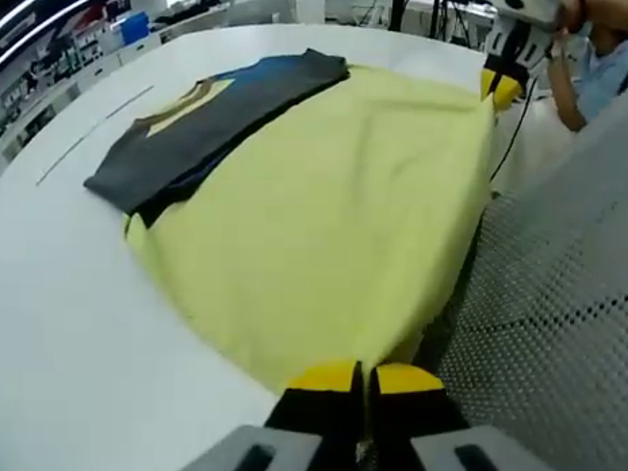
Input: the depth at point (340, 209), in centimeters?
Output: Approximately 17.9 cm.
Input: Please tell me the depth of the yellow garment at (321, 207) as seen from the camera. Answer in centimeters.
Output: Approximately 18.2 cm.
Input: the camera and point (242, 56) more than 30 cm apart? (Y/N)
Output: Y.
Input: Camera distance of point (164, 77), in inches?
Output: Approximately 18.0 in.
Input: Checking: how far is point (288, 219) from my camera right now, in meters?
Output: Approximately 0.179 m.
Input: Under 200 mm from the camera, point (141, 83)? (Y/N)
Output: N.
